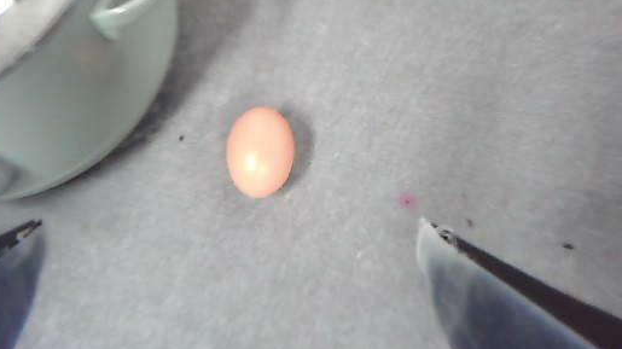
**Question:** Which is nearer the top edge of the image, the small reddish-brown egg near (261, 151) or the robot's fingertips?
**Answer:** The small reddish-brown egg near (261, 151) is closer to the top edge than the robot's fingertips.

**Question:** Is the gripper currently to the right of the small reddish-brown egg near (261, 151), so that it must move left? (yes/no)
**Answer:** no

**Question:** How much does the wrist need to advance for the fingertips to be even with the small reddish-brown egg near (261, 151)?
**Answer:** Along where the gripper points, the separation between its tips and the small reddish-brown egg near (261, 151) is 0.187 m.

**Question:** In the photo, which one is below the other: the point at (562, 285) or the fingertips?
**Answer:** In the photo, the point at (562, 285) is below the fingertips.

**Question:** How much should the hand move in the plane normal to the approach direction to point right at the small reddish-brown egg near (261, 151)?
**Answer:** The sideways and vertical offset from the gripper's axis to the small reddish-brown egg near (261, 151) is 0.010 m to the right and 0.059 m down.

